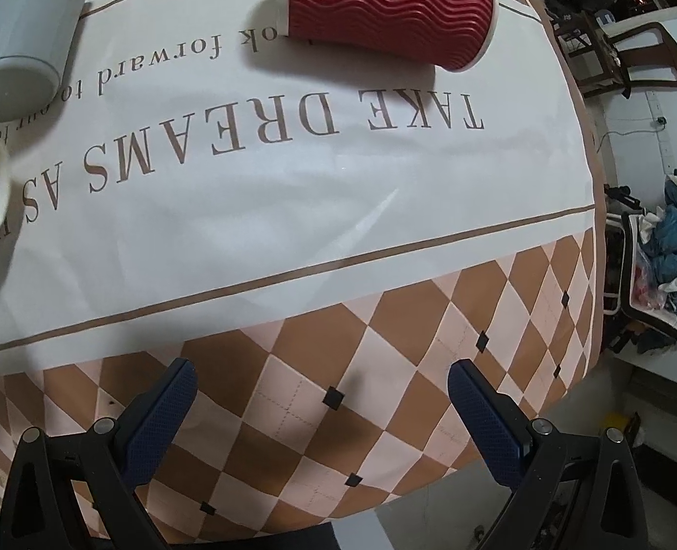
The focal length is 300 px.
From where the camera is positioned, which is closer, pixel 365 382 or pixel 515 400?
pixel 365 382

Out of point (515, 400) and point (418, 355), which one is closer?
point (418, 355)

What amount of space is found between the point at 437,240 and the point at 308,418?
5.52 inches

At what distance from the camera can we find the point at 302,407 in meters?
0.177

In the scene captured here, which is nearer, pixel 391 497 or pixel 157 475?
pixel 157 475

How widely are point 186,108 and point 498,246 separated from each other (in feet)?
0.740

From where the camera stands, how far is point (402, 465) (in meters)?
0.209

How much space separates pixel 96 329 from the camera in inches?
5.30

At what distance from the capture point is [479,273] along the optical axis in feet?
0.657

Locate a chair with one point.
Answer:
(638, 55)

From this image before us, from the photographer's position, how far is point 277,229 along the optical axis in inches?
6.24

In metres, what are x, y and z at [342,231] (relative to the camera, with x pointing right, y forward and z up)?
(0.002, 0.168, 0.024)

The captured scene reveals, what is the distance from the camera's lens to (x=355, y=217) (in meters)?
0.170

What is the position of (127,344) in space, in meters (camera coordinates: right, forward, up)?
(-0.122, 0.142, -0.041)

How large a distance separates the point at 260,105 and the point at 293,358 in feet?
0.479

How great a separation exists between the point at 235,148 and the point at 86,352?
15.4 cm

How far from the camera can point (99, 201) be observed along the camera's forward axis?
0.127m

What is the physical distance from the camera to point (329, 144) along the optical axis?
159 millimetres

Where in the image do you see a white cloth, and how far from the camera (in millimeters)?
(304,197), 160 millimeters
